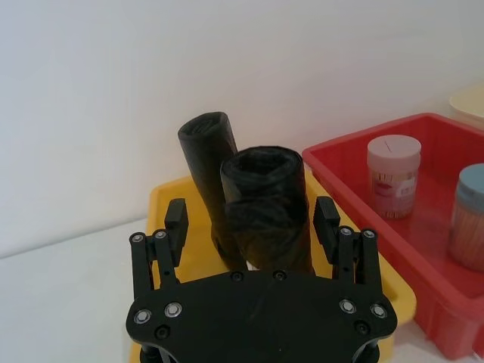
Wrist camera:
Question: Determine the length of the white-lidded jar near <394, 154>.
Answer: It's 0.090 meters long.

